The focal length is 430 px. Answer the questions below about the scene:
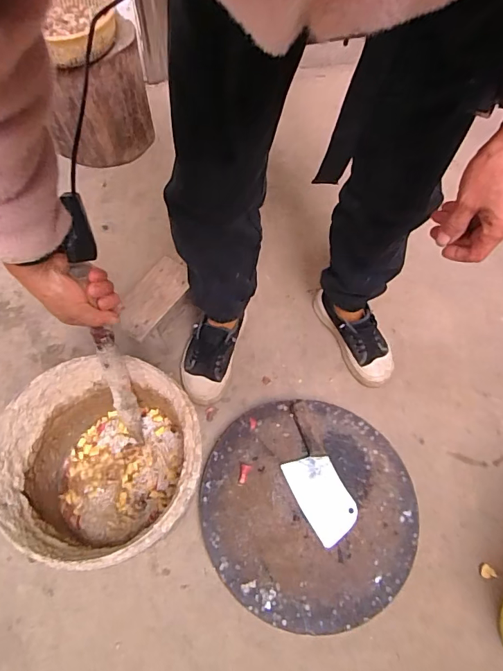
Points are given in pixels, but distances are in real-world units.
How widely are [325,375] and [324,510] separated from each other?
271 millimetres

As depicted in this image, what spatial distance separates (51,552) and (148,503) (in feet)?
0.634

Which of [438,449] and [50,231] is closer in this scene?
[50,231]

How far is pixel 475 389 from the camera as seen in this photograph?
34.12 inches

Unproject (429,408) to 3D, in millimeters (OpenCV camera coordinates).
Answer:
(352, 145, 845)

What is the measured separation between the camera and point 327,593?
2.163 ft

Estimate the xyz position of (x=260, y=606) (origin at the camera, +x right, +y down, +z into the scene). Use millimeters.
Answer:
(14, 411, 649)

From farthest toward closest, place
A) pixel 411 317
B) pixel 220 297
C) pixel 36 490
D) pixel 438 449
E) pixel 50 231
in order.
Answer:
pixel 411 317 → pixel 438 449 → pixel 220 297 → pixel 36 490 → pixel 50 231

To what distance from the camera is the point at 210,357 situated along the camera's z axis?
81.9cm

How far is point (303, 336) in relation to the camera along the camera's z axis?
928 millimetres

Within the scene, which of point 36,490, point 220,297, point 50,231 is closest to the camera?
point 50,231

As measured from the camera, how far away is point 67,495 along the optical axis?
0.695 metres

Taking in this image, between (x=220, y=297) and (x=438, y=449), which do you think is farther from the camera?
(x=438, y=449)

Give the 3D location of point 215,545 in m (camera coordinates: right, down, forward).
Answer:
(-0.058, 0.339, 0.689)

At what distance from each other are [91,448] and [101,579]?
21.0 cm

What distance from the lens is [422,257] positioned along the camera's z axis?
103.8cm

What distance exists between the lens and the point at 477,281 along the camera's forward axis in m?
1.017

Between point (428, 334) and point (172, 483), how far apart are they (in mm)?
626

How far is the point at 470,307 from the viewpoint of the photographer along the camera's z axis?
38.78 inches

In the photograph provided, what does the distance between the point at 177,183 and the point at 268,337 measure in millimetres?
428

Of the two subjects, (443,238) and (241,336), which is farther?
(241,336)

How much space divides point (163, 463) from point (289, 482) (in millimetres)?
219

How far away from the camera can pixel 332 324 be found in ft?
2.925
